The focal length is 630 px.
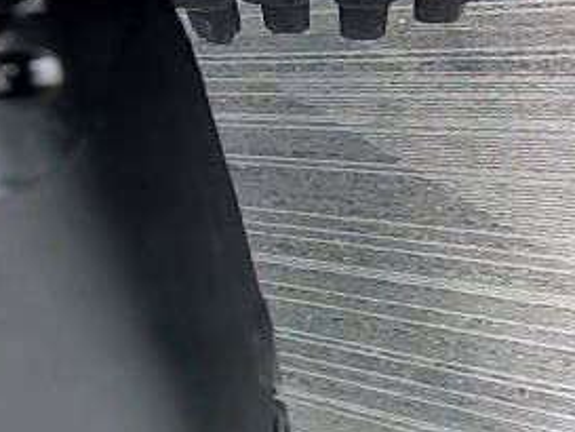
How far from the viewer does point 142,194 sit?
5.6 centimetres

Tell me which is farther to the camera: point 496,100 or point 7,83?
point 496,100

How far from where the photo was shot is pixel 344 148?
699 millimetres

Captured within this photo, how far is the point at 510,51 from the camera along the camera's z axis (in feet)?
1.947

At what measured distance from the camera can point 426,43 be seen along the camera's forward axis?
2.078 ft

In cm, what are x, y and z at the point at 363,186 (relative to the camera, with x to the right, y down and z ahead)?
(8.2, -3.3, 69.6)

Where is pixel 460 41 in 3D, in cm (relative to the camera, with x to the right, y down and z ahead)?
(17.3, -17.6, 61.7)

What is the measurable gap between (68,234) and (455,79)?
619 mm

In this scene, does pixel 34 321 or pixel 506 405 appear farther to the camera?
pixel 506 405

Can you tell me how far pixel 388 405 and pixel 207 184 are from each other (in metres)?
0.694

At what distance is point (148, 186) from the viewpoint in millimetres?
57

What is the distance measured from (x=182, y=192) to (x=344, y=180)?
648 mm

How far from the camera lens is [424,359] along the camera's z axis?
69.0 centimetres

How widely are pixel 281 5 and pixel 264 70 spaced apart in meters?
0.632

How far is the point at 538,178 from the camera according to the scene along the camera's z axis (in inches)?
23.69

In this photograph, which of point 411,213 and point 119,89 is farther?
point 411,213

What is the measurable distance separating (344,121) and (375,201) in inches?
3.74

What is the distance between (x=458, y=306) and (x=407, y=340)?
0.232 ft

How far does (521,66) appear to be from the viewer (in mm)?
591

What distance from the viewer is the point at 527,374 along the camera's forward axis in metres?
0.638

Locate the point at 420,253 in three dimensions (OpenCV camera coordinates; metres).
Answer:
(0.140, 0.039, 0.674)
